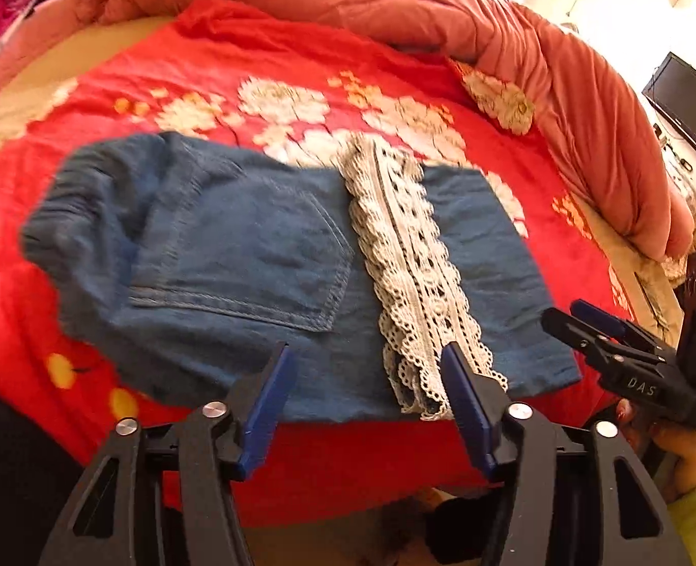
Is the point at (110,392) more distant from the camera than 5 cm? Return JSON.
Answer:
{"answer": true}
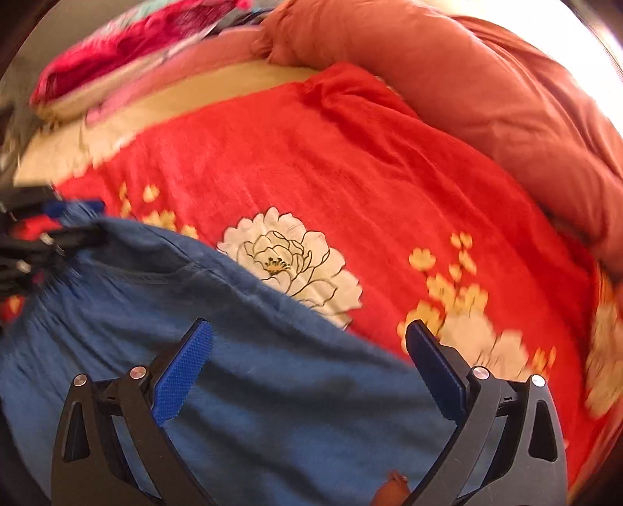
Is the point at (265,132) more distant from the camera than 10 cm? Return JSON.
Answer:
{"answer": true}
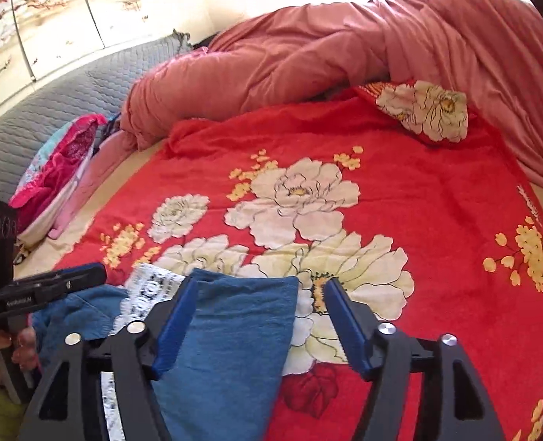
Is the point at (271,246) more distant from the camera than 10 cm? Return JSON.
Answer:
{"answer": true}
